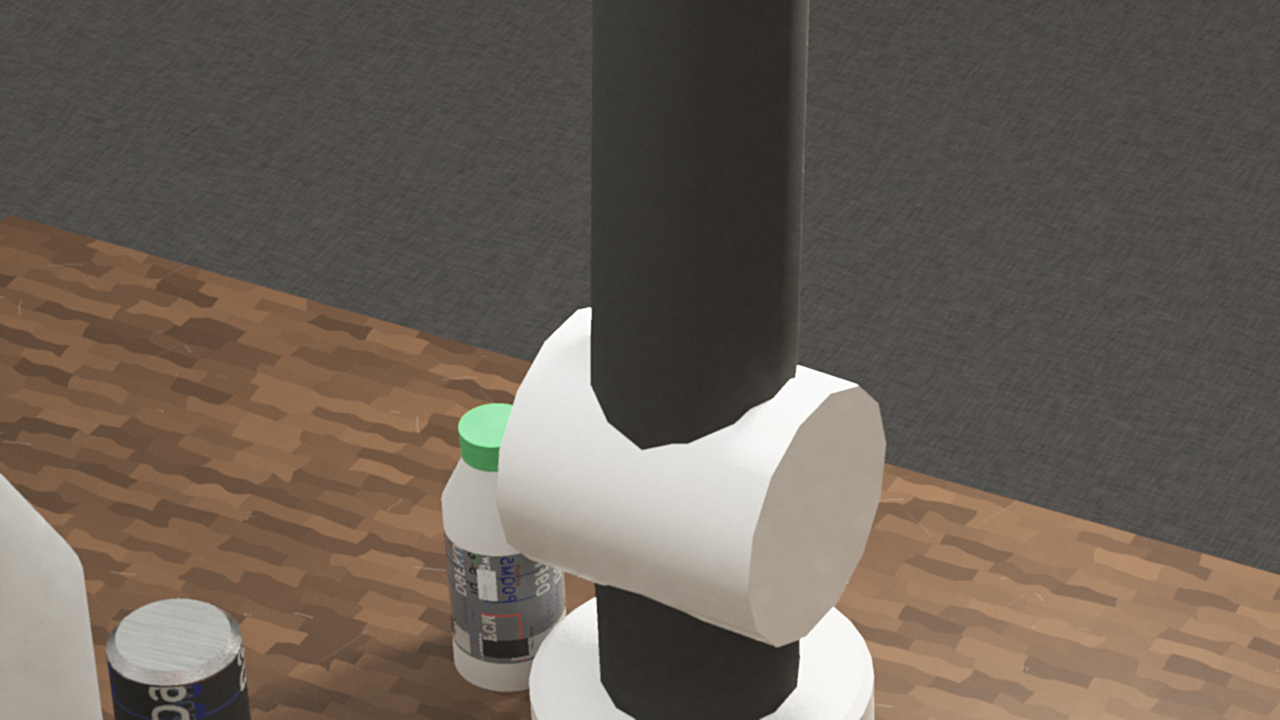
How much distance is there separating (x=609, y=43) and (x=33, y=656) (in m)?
0.322

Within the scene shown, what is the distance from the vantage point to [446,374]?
2.395 metres

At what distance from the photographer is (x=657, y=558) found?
6.736ft

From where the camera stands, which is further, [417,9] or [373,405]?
[417,9]

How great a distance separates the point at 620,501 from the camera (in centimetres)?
205.3

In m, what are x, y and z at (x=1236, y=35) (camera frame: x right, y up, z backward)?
(0.472, 0.257, -4.123)

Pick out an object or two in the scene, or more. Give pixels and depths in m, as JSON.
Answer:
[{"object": "bottle", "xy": [491, 571], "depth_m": 2.169}]

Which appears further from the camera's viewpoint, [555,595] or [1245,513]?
[1245,513]

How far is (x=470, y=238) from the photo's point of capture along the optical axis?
3935mm

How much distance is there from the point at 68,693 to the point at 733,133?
1.078ft

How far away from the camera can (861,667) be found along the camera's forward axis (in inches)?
84.80

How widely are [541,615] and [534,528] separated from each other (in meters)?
0.111

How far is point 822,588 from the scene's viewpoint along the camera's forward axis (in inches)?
82.47

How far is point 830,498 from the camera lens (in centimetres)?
207.7

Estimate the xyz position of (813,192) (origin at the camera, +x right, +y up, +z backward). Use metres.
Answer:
(0.132, 0.127, -3.967)

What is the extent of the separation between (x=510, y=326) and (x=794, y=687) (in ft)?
5.615

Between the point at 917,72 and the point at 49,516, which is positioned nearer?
the point at 49,516

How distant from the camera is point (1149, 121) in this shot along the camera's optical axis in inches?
158.56
